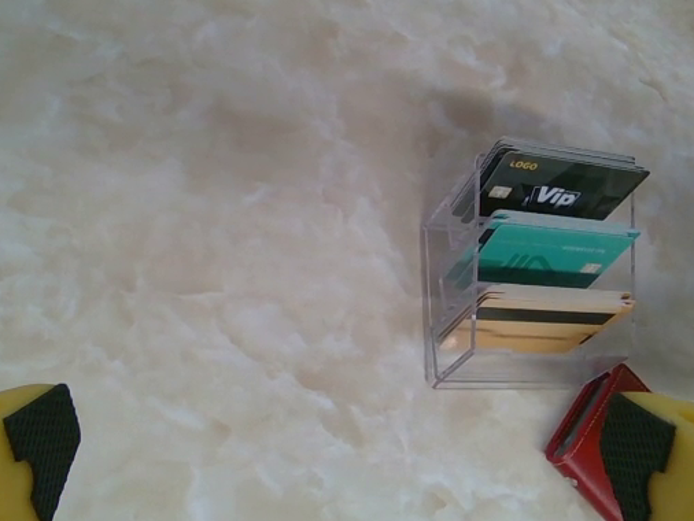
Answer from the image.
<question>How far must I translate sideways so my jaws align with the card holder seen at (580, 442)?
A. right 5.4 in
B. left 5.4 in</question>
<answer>A</answer>
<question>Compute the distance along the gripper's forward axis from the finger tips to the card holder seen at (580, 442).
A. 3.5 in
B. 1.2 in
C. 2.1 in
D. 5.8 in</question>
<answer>D</answer>
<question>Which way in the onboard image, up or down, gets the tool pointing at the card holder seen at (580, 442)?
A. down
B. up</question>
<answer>A</answer>
